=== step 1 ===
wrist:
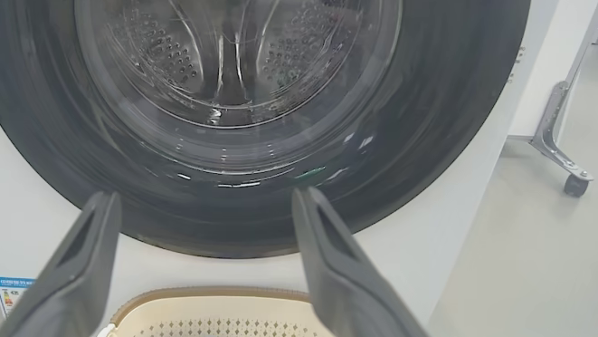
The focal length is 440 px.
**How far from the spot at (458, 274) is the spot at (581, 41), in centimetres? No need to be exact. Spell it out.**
Sixty-nine centimetres.

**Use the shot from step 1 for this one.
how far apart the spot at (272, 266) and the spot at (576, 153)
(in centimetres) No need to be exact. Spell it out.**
One hundred twenty-one centimetres.

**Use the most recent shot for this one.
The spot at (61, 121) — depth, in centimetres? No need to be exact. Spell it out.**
Thirty-nine centimetres.

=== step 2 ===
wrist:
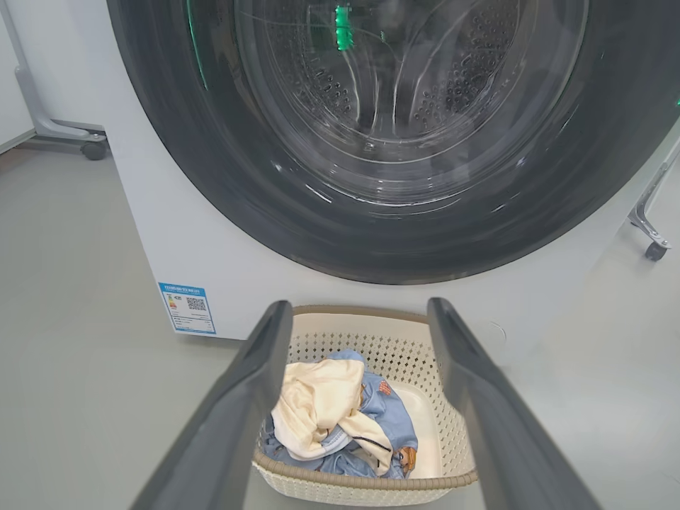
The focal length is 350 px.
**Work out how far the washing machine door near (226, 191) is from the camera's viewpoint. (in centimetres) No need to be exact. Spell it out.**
Thirty-seven centimetres.

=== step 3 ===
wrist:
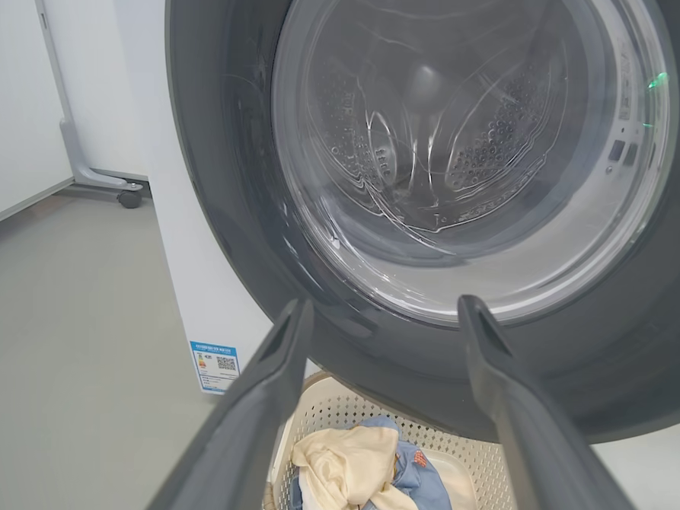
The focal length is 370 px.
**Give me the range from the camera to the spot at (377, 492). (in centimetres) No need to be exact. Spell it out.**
Thirty-nine centimetres.

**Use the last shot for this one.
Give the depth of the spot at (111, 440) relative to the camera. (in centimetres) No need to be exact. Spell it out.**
Fifty-five centimetres.

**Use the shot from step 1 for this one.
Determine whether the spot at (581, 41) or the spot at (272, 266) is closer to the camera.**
The spot at (272, 266).

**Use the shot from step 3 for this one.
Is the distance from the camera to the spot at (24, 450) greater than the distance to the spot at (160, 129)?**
Yes.

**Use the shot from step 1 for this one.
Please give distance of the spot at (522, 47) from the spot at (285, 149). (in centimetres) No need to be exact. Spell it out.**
Twenty-four centimetres.

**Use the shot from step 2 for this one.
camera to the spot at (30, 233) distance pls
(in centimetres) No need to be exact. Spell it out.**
Seventy-five centimetres.

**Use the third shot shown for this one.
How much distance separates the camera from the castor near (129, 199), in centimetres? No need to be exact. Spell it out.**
One hundred fourteen centimetres.

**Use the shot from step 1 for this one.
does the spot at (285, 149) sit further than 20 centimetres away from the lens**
Yes.

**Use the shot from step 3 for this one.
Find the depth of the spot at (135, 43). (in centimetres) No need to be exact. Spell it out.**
Thirty-five centimetres.

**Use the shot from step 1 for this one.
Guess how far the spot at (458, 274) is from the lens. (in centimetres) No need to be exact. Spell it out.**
Eighty-eight centimetres.

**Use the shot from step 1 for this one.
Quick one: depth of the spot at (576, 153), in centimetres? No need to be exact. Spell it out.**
One hundred forty-three centimetres.

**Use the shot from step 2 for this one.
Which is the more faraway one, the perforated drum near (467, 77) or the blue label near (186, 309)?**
The blue label.

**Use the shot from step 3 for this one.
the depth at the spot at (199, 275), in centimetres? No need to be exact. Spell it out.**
Forty-seven centimetres.

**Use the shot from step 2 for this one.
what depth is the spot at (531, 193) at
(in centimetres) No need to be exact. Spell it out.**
Thirty-four centimetres.

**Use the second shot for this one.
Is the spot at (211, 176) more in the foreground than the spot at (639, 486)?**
Yes.

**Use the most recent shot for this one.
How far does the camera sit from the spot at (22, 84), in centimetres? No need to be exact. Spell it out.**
Ninety-three centimetres.

